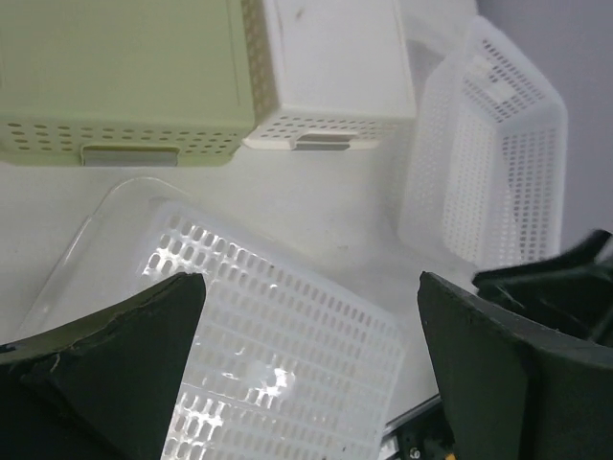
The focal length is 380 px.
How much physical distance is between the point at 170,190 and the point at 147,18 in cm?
14.9

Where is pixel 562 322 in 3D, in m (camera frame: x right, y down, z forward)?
(0.191, 0.066, 0.277)

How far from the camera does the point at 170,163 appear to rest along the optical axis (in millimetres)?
366

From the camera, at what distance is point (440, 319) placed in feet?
0.403

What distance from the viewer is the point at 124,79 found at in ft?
0.918

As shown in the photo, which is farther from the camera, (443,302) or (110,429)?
(443,302)

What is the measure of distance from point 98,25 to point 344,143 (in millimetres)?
285

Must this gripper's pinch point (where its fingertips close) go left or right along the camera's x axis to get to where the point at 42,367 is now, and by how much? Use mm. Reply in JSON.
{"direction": "left", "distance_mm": 46}

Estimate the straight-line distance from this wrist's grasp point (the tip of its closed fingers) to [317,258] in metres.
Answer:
0.304

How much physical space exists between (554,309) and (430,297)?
0.209 metres

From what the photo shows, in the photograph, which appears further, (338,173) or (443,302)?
(338,173)

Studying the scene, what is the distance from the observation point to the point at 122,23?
0.282 meters

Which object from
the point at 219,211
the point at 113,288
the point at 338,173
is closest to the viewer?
the point at 113,288

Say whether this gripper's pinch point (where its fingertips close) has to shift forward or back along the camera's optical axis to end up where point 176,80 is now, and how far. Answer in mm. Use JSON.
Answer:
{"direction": "forward", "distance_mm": 150}

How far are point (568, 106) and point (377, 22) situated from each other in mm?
415

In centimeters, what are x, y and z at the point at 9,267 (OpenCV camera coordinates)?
(-24.0, 2.7, 29.9)

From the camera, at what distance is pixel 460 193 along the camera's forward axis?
59.5 cm

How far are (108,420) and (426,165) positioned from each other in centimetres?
46.4

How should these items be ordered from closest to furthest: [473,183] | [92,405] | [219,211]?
[92,405], [219,211], [473,183]

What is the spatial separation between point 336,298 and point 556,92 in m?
0.498

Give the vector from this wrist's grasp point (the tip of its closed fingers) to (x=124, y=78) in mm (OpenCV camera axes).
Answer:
(-137, -135, 130)

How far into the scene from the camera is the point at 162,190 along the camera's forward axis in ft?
1.202

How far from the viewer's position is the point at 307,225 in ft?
1.475

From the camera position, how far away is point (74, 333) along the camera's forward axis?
8.3cm

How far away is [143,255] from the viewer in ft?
1.154

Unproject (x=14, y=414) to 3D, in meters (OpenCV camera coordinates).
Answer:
(-0.047, 0.029, 0.060)

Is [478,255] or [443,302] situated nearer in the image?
[443,302]
